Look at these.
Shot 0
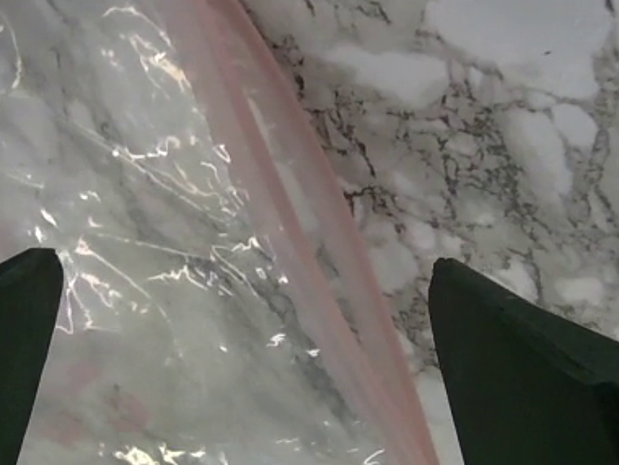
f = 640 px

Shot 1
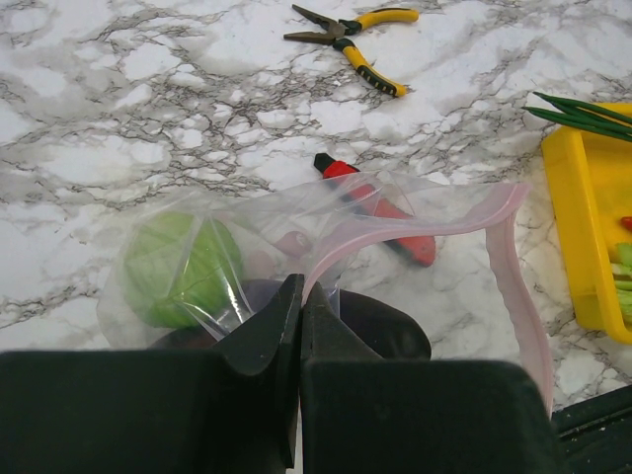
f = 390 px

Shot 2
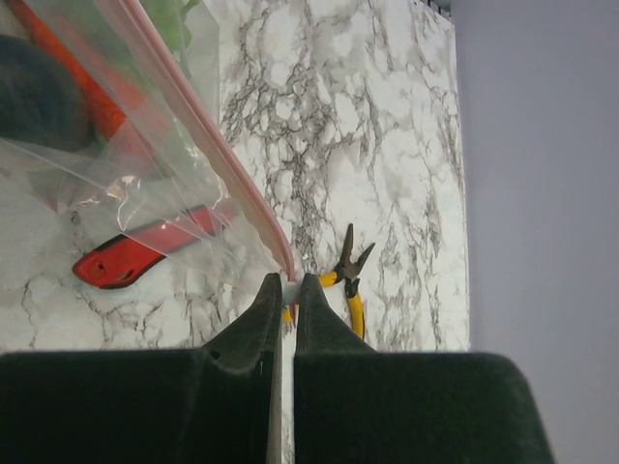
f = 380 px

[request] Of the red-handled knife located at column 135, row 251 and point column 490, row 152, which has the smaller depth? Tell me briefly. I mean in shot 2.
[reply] The nearer one is the red-handled knife located at column 135, row 251.
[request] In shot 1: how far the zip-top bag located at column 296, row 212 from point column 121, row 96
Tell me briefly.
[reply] Estimated: 216 mm.
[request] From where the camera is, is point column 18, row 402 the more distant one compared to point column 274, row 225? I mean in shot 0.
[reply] no
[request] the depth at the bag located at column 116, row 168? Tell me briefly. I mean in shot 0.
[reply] I'd say 248 mm.
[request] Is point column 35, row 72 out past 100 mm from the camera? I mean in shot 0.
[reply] yes
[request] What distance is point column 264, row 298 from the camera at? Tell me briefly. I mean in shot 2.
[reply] The depth is 115 mm.
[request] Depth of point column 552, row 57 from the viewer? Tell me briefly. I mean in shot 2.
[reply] Depth: 543 mm.
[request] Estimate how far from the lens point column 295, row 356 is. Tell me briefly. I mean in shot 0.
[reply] That's 271 mm.
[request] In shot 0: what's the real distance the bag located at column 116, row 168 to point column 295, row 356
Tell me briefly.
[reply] They're about 107 mm apart.
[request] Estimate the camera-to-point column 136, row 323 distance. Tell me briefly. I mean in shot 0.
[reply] It's 281 mm away.
